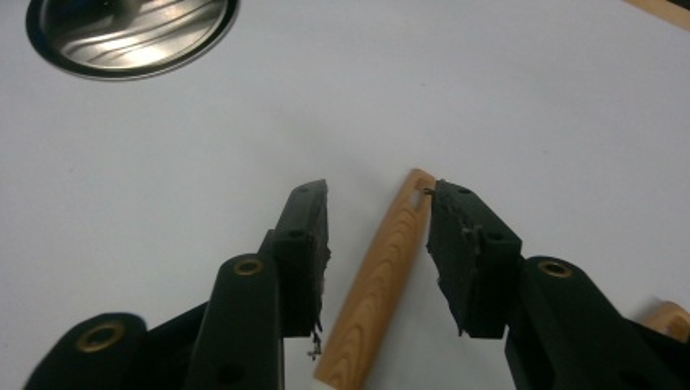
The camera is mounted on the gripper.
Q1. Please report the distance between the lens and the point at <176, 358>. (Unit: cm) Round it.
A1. 6 centimetres.

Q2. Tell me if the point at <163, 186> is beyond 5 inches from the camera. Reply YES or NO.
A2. YES.

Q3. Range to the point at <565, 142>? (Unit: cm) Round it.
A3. 22 centimetres.

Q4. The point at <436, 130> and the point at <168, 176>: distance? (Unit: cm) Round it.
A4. 16 centimetres.

